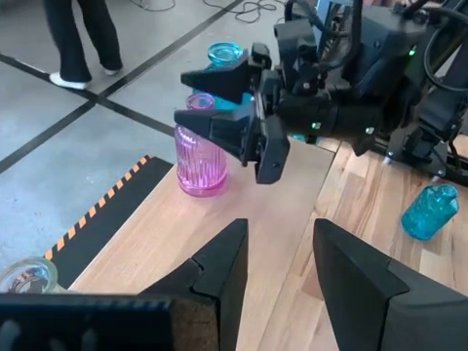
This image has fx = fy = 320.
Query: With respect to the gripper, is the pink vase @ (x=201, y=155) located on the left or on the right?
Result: left
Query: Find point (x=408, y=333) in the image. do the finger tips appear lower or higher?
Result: Higher.
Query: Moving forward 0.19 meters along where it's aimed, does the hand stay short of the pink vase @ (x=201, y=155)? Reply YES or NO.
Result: YES.
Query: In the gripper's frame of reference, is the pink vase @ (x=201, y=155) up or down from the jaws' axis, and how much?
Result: Down: 0.043 meters.
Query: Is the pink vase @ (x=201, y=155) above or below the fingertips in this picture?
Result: Above.
